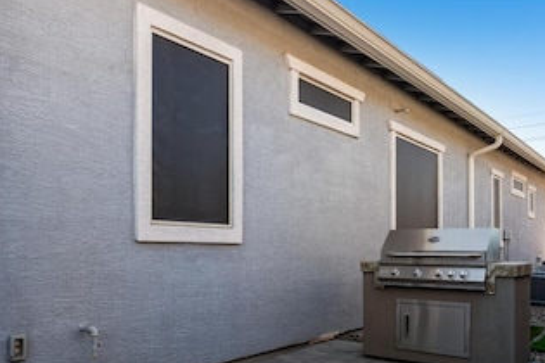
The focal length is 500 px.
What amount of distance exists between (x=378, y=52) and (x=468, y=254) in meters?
2.82

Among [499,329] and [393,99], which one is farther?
[393,99]

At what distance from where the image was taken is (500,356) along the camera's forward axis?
429 cm

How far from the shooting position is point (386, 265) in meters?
4.77

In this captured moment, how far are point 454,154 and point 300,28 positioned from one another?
5.13m

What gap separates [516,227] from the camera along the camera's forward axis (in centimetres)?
1360

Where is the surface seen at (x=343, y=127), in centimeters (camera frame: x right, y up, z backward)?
(79, 60, -632)

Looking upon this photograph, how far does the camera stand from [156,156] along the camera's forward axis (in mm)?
3743

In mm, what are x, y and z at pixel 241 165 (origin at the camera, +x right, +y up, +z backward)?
(-298, 128, -4552)

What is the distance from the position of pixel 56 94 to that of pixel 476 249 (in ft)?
11.8

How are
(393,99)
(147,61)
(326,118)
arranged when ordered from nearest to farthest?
(147,61) → (326,118) → (393,99)

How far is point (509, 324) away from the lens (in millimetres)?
4319

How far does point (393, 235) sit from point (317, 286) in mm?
1016

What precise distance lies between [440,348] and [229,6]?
11.5ft

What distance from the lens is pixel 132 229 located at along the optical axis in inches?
135

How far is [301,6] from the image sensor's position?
5.02 m

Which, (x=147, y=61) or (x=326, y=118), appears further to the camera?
(x=326, y=118)

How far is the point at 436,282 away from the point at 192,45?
2872mm

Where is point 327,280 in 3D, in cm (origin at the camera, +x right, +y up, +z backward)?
(60, -114, -573)

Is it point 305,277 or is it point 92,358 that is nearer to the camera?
point 92,358

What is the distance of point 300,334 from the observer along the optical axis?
5.19 meters

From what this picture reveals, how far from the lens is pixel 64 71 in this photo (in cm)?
310

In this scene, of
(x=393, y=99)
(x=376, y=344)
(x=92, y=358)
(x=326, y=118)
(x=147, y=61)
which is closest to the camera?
(x=92, y=358)
